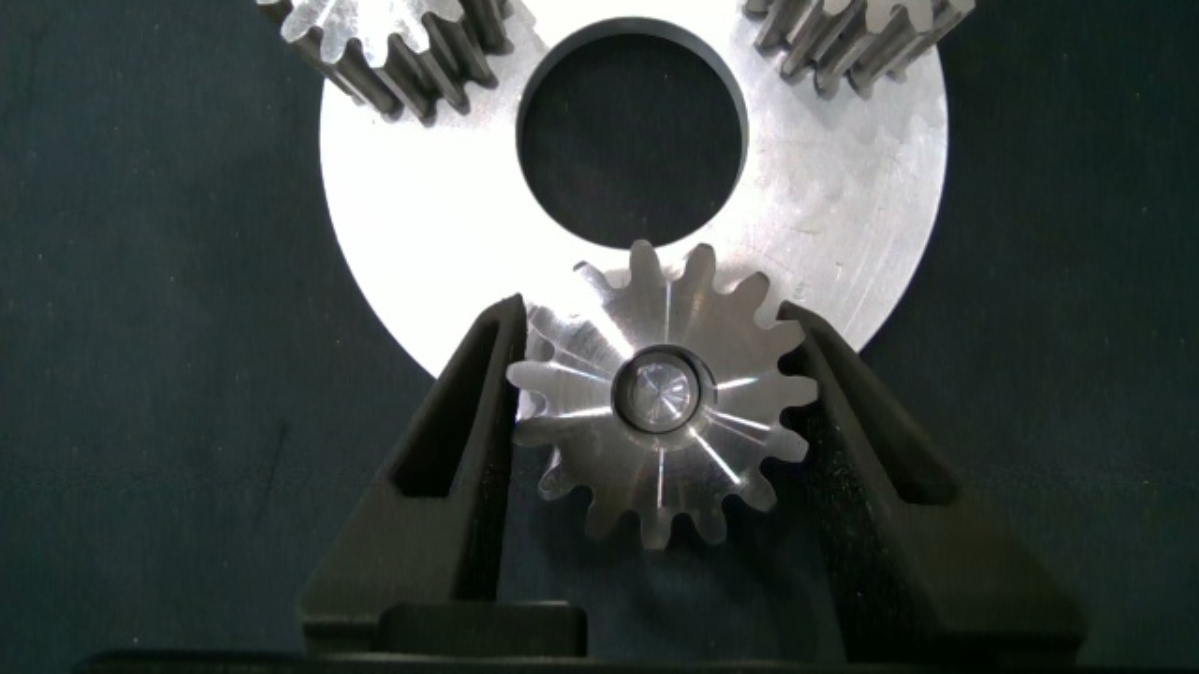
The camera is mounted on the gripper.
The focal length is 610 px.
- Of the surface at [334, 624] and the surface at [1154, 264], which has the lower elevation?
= surface at [1154, 264]
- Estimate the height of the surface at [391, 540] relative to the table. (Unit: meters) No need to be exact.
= 0.07
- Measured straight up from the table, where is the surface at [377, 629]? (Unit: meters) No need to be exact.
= 0.08
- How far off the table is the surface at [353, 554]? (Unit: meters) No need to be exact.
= 0.07
